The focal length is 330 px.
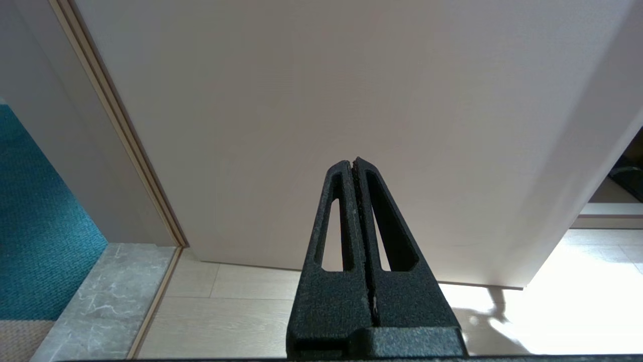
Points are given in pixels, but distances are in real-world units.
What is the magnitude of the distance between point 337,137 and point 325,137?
2.4 centimetres

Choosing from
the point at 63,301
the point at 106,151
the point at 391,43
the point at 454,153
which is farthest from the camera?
the point at 63,301

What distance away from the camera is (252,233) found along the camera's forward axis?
0.860 metres

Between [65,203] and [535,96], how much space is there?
56.33 inches

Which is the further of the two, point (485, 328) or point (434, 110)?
point (485, 328)

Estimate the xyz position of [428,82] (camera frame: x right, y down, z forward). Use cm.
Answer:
(18.1, -17.1, 54.1)

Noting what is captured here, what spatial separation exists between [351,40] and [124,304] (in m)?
0.863

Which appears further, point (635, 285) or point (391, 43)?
point (635, 285)

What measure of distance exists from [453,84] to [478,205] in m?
0.295

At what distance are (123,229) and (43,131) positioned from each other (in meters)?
0.340

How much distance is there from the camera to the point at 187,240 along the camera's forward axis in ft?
3.203

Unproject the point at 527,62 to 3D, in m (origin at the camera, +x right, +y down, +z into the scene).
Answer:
(0.323, -0.192, 0.501)

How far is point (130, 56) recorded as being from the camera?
0.577 meters

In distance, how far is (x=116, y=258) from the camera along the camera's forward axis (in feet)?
3.198

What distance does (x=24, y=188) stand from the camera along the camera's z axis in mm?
1224

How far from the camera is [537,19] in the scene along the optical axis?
18.17 inches

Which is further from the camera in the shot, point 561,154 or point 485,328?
point 485,328

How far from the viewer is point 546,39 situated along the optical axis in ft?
1.566

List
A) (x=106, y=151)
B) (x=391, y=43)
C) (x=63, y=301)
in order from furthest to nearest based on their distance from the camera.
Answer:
1. (x=63, y=301)
2. (x=106, y=151)
3. (x=391, y=43)

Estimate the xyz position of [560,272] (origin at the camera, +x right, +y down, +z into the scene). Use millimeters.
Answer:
(686, 247, 916)

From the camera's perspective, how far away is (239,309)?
2.834 ft

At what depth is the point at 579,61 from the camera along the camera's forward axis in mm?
491

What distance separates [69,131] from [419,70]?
76.7 cm
